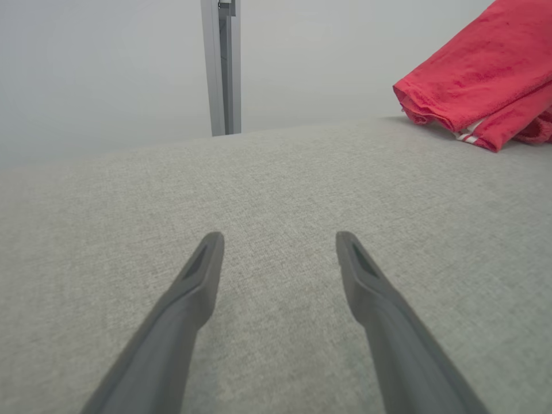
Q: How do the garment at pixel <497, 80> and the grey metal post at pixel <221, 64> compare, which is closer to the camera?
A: The garment is closest.
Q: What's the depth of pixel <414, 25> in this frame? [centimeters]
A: It's 67.9 centimeters away.
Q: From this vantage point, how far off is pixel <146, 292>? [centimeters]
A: Somewhere near 12.3 centimeters.
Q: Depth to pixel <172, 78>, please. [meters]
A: I'd estimate 0.500 meters.
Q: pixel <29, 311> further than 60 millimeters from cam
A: Yes
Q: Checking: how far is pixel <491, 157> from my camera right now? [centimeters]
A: 26.3 centimeters from the camera.
